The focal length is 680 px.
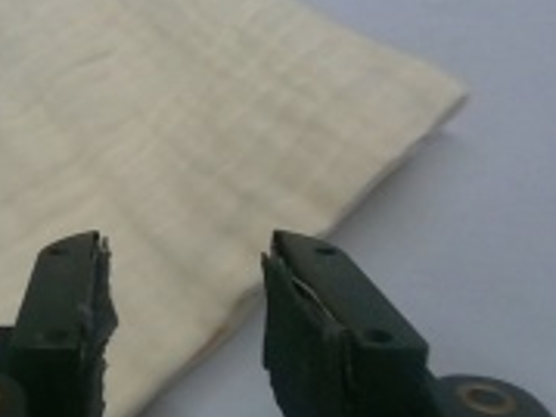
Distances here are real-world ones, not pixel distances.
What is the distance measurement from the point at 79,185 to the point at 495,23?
13.8 cm

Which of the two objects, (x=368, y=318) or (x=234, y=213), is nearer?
(x=368, y=318)

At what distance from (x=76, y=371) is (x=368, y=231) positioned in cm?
11.9

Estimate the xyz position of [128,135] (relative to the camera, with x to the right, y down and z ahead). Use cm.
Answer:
(-4.4, -2.2, 19.6)

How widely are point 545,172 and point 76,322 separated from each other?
0.151m

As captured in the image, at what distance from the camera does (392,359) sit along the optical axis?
0.246 ft

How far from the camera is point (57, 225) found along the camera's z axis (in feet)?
0.578

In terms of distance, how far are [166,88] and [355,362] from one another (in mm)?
150

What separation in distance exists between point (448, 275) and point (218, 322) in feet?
0.185

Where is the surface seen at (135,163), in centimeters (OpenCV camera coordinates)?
(-4.1, -1.3, 19.0)

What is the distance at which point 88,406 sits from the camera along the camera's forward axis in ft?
0.232

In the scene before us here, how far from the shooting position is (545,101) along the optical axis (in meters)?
0.209

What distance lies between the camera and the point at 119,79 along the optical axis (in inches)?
8.29

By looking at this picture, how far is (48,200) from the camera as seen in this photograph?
0.590ft

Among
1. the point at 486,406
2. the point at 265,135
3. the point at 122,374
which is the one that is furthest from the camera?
the point at 265,135

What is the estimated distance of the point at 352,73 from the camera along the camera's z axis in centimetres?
20.4

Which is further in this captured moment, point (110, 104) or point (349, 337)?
point (110, 104)

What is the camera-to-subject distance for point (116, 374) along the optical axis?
0.501ft

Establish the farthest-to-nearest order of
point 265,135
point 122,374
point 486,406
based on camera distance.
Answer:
point 265,135, point 122,374, point 486,406

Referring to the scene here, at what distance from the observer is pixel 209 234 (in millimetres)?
176

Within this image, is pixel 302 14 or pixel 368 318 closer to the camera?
pixel 368 318

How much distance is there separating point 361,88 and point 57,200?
0.090 m

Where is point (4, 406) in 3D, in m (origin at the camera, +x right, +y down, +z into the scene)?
(-0.027, 0.020, 0.062)
